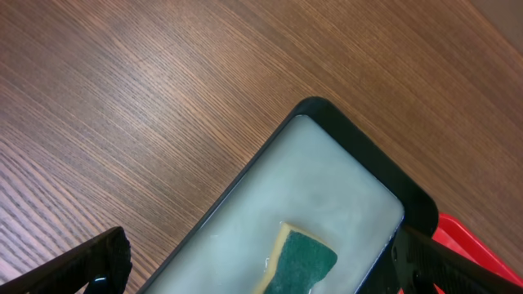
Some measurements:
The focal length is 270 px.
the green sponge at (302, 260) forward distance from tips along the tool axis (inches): 3.9
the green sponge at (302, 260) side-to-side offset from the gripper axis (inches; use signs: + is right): 1.5
